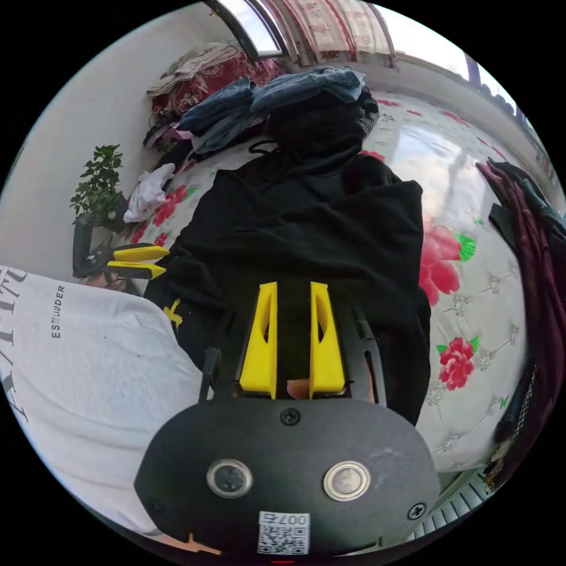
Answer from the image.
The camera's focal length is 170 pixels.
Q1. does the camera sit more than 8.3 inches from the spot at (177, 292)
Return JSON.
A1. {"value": true}

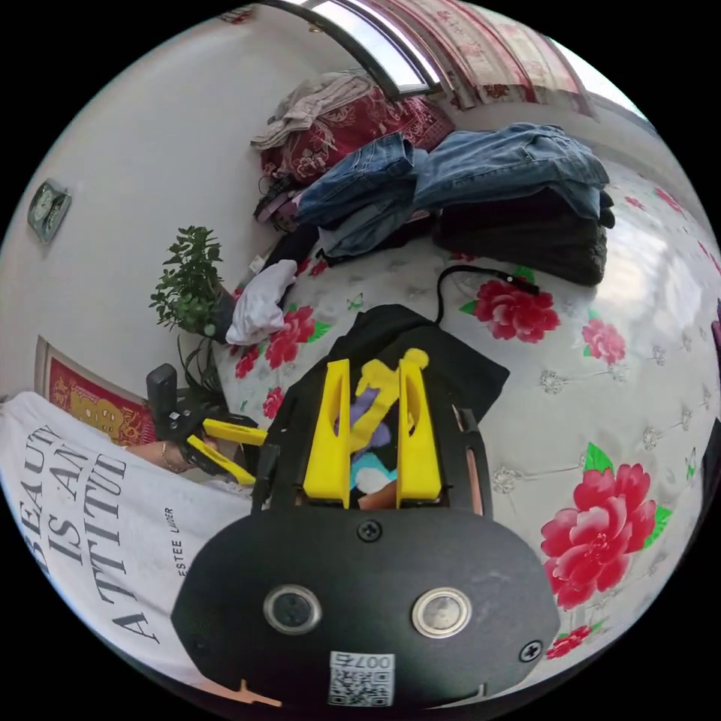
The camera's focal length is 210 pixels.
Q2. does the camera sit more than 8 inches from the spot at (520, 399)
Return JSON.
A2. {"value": true}

